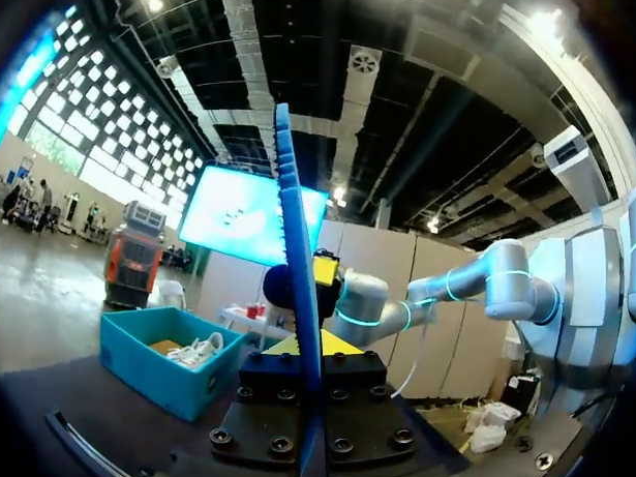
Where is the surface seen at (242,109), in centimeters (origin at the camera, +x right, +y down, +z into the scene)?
(-194.5, -338.4, 474.0)

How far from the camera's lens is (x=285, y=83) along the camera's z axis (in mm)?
3885

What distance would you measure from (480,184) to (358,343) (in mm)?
6432

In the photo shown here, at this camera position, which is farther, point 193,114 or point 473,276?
point 193,114

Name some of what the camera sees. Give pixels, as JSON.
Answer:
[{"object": "insole", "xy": [299, 254]}]

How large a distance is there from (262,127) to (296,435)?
6187 millimetres

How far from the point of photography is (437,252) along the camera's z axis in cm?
216.6

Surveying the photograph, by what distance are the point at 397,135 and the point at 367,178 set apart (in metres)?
2.022

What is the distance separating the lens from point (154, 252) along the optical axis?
250.1 centimetres

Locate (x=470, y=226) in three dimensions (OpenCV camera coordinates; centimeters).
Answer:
(516.4, -47.4, 614.2)

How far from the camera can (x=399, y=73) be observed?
124.71 inches

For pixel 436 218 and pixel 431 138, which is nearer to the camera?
pixel 431 138

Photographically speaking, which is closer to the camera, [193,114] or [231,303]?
[231,303]

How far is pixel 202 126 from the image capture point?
538.8 cm

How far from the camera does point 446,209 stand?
6.243 m

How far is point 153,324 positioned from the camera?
0.527m

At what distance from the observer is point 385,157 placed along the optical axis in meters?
5.527

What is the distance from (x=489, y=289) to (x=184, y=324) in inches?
36.77
